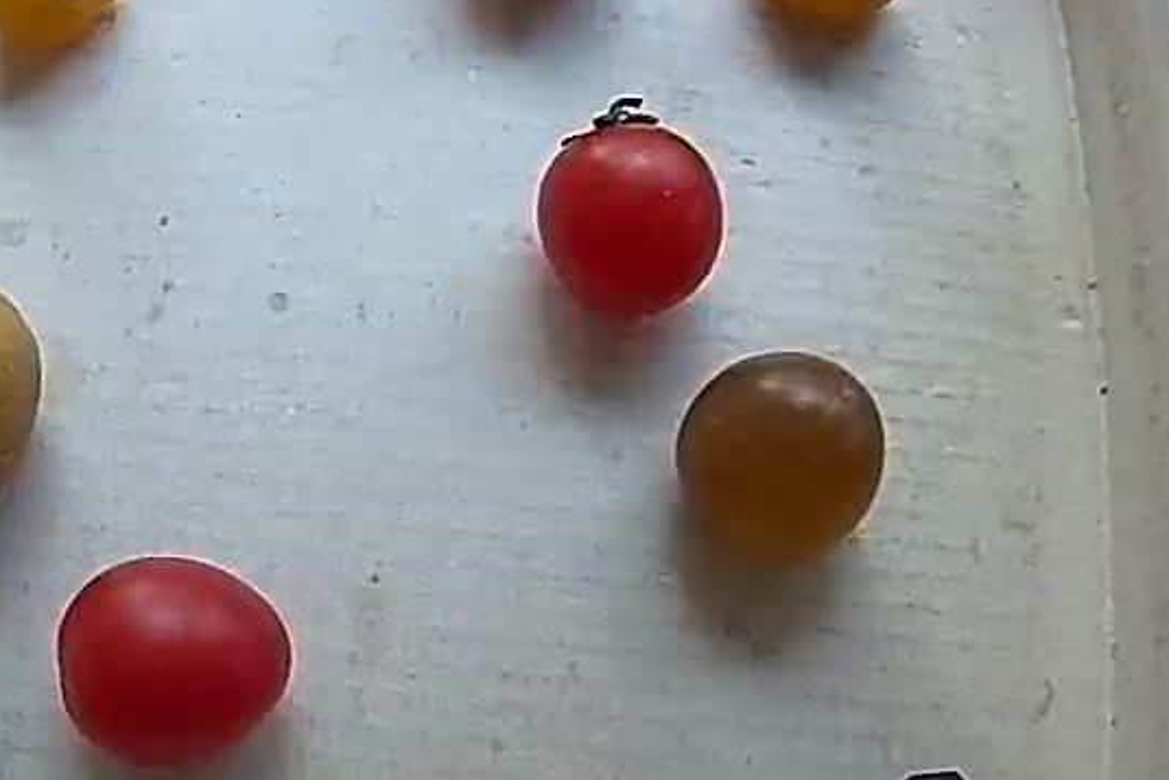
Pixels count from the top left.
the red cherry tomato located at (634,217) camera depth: 14.9 centimeters
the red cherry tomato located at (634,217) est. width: 2.2 centimeters
